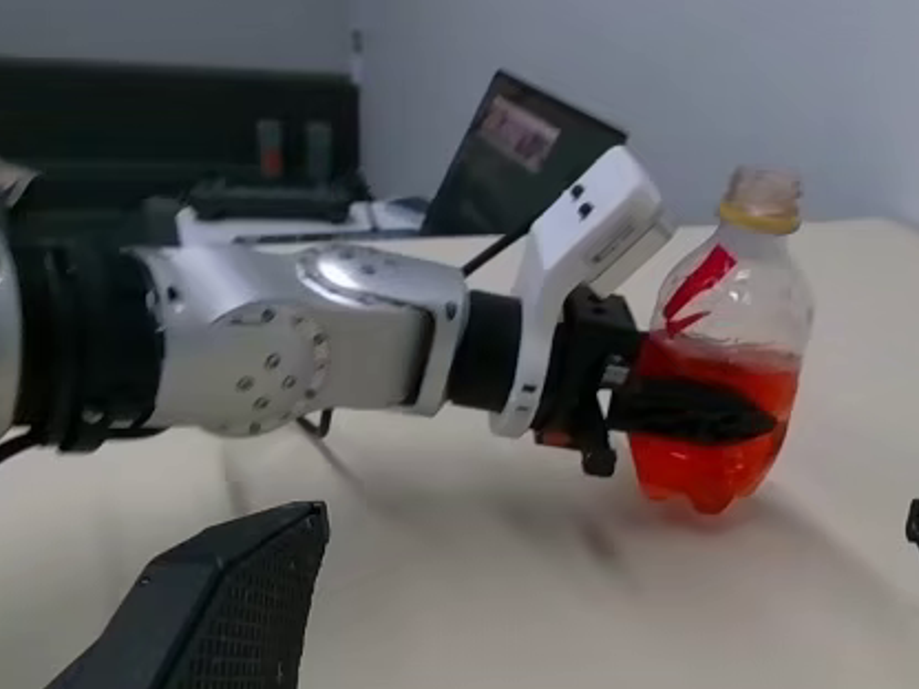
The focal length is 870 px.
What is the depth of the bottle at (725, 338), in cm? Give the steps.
Actual size ~ 6.3 cm
Edge pixels: (652, 322), (803, 355)
Size in the image = sqrt((803 - 652)**2 + (355 - 322)**2) = 155 px
Distance = focal length * actual size / size in the image = 870 * 6.3 / 155 = 35.4 cm
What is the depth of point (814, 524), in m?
0.416
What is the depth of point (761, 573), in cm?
38.3
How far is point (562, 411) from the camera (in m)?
0.356
